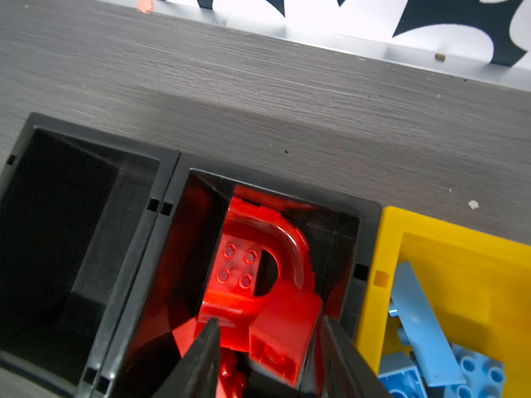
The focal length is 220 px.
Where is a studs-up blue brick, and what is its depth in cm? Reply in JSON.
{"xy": [484, 370], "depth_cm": 14.1}
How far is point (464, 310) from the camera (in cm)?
16.7
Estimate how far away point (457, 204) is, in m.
0.19
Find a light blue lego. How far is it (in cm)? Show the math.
Position in the image: (422, 333)
Edge pixels: (400, 338), (437, 320)
Span in the image = sqrt((437 - 400)**2 + (338 - 320)**2) = 41 px
Real span ~ 2.4 cm
Distance from the camera = focal length * real span / span in the image = 220 * 2.4 / 41 = 12.9 cm
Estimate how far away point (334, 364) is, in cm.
7.7
